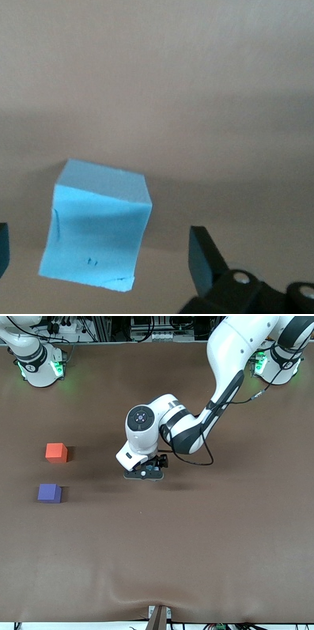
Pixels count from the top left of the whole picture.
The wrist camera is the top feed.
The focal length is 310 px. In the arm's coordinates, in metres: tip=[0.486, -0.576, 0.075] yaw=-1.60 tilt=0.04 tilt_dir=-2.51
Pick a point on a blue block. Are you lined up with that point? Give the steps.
Blue block: at (98, 228)
Where the gripper would land: (100, 233)
Offset right in the picture ≈ -0.001 m
Offset up in the picture ≈ 0.003 m
Picture right, in the arm's axes = (cos(yaw), sin(yaw)) = (cos(-1.60), sin(-1.60)) = (-0.029, -1.000)
Picture up, in the arm's axes = (-sin(yaw), cos(yaw)) = (1.000, -0.029)
Move = offset right · picture right + offset up · picture up = -0.001 · (-0.029, -1.000) + 0.003 · (1.000, -0.029) = (0.003, 0.001) m
Target = tip + move = (0.486, -0.576) + (0.003, 0.001) = (0.489, -0.575) m
Distance to move = √(0.003² + 0.001²) = 0.003 m
Lined up (within 0.02 m)? 0.003 < 0.02, so yes
